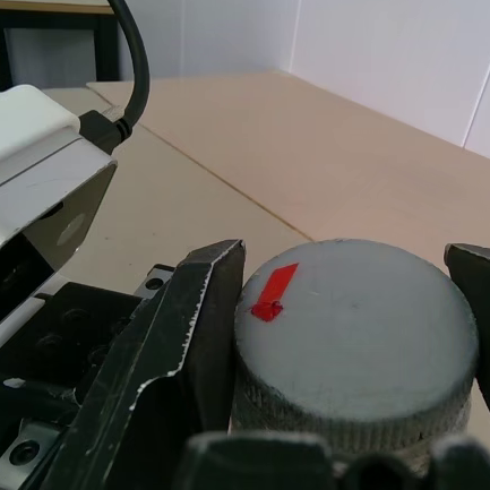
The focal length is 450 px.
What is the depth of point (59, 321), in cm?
13.4
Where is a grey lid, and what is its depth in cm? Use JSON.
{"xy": [369, 343], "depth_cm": 7.8}
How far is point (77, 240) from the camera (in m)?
0.137
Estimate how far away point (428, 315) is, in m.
0.084
